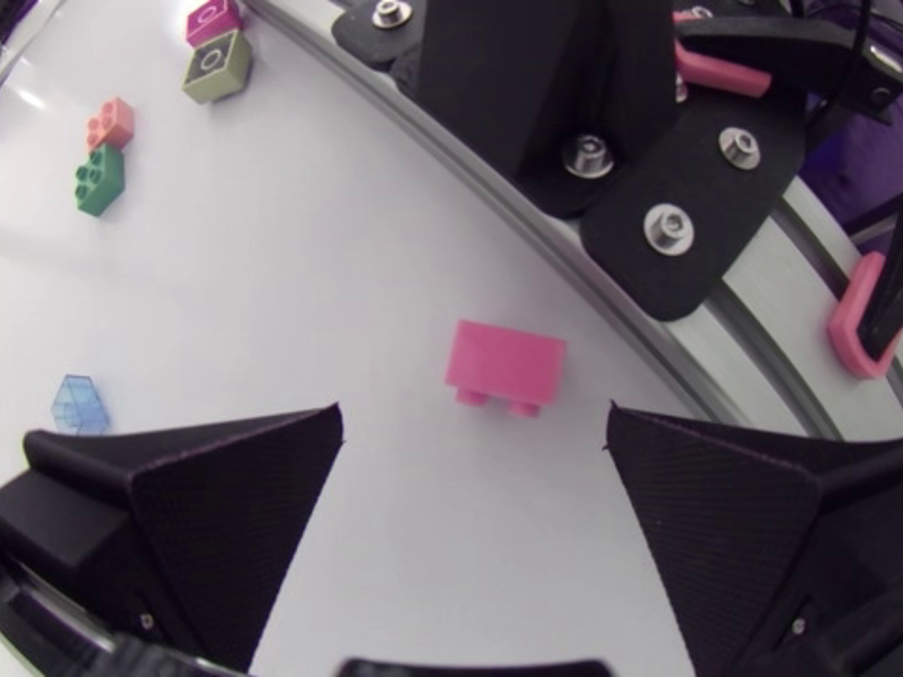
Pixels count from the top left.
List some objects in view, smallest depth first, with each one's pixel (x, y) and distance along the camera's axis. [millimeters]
- magenta toy brick: [522, 369], 118 mm
- green toy brick: [221, 66], 170 mm
- magenta toy brick: [211, 19], 171 mm

